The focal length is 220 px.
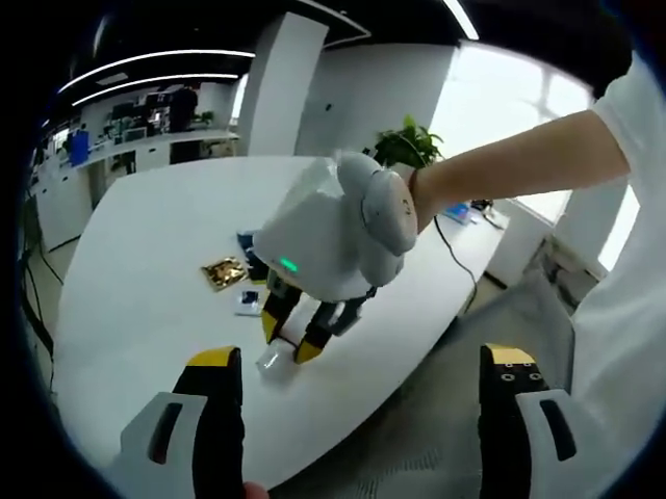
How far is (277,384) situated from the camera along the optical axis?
0.622 feet

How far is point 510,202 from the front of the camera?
1.745m

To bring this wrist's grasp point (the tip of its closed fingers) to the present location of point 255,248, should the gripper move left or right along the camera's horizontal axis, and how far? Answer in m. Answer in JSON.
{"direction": "left", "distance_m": 0.048}

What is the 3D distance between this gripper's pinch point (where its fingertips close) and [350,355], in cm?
13.8

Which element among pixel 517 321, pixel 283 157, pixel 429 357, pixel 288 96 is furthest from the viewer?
pixel 288 96

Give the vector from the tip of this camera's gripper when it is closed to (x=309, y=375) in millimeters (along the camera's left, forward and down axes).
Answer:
(46, 85, 78)

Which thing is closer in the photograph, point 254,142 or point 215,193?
point 215,193

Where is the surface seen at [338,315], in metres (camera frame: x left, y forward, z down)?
(0.013, 0.179, 0.049)

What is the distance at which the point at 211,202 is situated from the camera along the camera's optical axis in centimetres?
47.6

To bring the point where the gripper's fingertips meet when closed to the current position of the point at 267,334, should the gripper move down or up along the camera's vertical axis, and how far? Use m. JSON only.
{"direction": "down", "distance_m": 0.030}

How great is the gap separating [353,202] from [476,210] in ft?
4.508

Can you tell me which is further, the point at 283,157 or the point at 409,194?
the point at 283,157

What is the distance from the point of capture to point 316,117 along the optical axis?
115.18 inches

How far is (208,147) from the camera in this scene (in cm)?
293.7

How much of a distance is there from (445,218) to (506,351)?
822mm

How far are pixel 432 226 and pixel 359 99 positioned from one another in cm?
269.7

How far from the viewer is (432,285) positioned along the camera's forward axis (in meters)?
0.411

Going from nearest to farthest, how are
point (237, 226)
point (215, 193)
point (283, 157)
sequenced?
1. point (237, 226)
2. point (215, 193)
3. point (283, 157)

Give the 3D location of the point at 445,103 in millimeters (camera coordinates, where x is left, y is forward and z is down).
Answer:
(-1025, 1873, -1711)

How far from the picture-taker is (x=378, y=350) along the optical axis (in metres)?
0.259

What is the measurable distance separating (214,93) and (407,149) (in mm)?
5749

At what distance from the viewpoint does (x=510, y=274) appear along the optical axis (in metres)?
1.914

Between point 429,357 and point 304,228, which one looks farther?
point 429,357

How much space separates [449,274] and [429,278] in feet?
0.216

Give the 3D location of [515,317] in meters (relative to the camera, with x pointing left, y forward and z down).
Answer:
(-0.211, 0.224, 0.080)

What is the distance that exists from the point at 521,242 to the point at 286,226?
2.392 m

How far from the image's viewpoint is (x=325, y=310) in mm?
178
